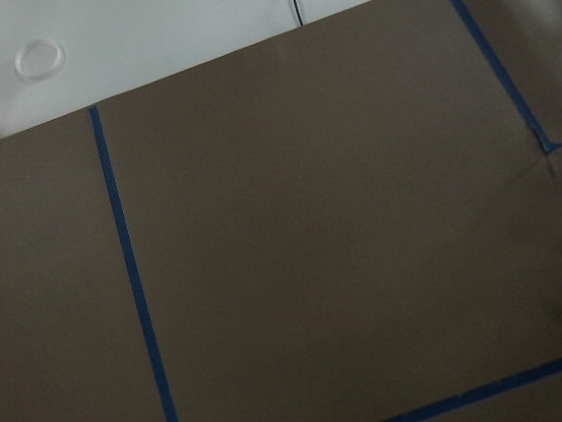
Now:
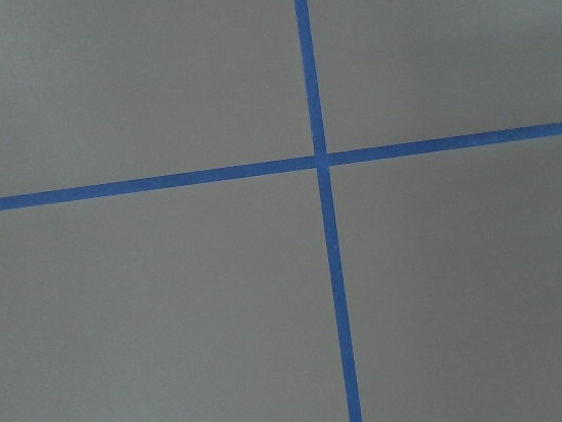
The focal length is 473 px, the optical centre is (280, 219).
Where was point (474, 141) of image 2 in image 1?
out of view
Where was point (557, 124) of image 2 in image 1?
[409, 411]
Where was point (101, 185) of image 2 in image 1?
out of view
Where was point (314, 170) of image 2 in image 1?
out of view
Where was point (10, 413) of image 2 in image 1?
out of view
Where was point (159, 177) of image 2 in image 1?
out of view
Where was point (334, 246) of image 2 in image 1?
out of view
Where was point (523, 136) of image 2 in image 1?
out of view
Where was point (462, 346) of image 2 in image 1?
out of view
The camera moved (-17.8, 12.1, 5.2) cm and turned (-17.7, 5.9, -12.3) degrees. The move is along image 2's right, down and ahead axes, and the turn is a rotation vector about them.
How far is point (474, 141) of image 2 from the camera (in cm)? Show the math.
Match in image 1: out of view, so can't triangulate
Depth ≈ 37.5 cm
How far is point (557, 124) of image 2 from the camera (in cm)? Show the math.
Match in image 1: (409, 411)
Lens distortion: small
Corrected for the turn = (409, 411) rotated by (17.7, -5.9, 12.3) degrees = (326, 270)
Parallax in x = 326 - 557 = -231 px
Pixels from centre = 326 - 280 = 46 px
Depth = (focal length × move right - pixels from centre × move ahead) / parallax = (473 × (-17.8) - 46 × 5.2) / (-231) = (-8419.4 - 239.2) / (-231) = -8658.6 / (-231) = 37.5 cm
